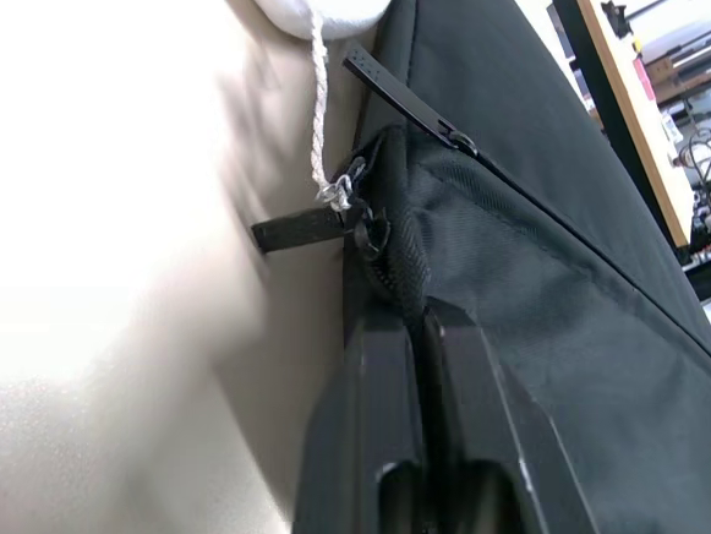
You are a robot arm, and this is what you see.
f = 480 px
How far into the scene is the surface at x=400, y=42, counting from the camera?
0.148 m.

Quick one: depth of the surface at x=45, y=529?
0.075 m.

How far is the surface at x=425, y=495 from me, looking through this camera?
0.062 m.

